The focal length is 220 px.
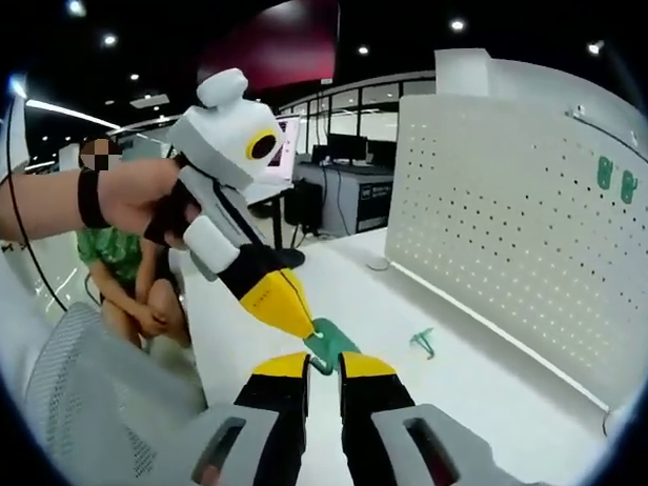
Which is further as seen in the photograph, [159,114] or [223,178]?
[159,114]

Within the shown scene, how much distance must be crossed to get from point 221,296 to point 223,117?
1.062 feet

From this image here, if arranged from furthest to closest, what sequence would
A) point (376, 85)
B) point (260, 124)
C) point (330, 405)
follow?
point (376, 85), point (330, 405), point (260, 124)

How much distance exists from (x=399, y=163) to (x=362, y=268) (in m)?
0.236

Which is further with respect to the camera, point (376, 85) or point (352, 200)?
point (376, 85)

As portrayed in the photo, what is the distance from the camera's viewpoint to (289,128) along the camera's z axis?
0.643 meters

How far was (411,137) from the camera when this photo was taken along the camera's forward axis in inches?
14.55

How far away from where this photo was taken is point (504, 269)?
26.8 centimetres

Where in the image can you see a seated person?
(126,268)

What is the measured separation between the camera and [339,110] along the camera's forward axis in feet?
14.817

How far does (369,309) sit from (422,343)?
0.106 m

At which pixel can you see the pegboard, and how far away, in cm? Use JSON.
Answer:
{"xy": [510, 221], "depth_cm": 24.9}

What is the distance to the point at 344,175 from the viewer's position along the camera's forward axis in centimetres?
223.2

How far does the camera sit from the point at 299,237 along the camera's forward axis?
99.03 inches

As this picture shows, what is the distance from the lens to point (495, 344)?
0.257 meters

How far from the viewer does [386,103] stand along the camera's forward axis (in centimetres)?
346.8

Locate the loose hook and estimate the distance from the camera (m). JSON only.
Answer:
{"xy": [422, 340], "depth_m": 0.285}

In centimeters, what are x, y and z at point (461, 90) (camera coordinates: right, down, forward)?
(155.7, -175.3, 172.7)

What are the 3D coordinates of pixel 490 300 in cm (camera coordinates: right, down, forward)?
(28.7, 9.6, 29.4)

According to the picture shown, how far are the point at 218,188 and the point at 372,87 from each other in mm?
4742

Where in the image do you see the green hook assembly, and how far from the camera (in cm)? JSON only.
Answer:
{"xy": [327, 347], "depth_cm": 12.9}
